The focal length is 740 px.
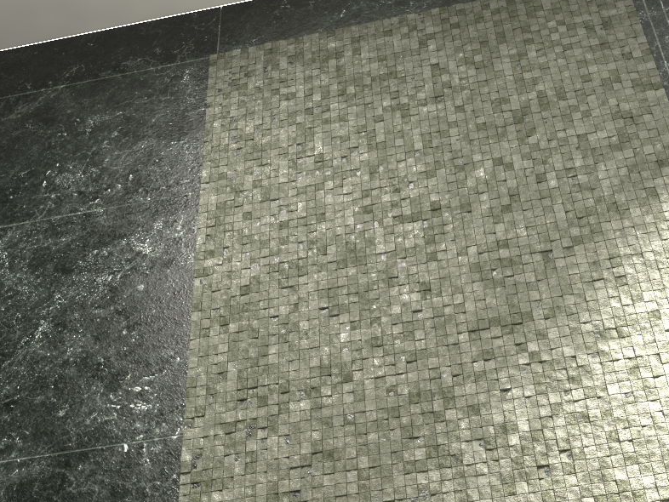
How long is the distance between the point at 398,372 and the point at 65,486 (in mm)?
650

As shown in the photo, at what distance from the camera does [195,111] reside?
1.87m

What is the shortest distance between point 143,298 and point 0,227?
457mm

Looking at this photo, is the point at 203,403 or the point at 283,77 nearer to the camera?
the point at 203,403

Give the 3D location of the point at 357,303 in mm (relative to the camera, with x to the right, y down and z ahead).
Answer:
(46, 103, 1465)

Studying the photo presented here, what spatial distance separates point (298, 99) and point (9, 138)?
2.46ft

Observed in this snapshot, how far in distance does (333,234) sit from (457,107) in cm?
41

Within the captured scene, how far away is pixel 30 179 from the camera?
6.21 ft

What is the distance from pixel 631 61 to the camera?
5.18ft

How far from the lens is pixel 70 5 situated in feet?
6.75

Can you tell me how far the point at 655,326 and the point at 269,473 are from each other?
0.74 m

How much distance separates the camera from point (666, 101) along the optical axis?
1501mm

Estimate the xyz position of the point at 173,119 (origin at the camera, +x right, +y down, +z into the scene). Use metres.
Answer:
(-0.38, -0.32, 1.87)

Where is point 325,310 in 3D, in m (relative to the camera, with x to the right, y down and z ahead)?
(-0.02, 0.12, 1.48)

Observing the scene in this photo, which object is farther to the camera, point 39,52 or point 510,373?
point 39,52

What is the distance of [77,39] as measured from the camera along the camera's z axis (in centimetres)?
213

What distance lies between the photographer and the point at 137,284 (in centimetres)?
164

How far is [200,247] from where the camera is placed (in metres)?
1.64

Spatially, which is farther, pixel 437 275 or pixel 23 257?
pixel 23 257

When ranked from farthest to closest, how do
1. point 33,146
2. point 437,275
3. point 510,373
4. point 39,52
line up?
1. point 39,52
2. point 33,146
3. point 437,275
4. point 510,373

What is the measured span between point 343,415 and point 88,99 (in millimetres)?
1126

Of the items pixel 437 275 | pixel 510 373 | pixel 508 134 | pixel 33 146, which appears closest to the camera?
pixel 510 373

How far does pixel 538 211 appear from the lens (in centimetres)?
145
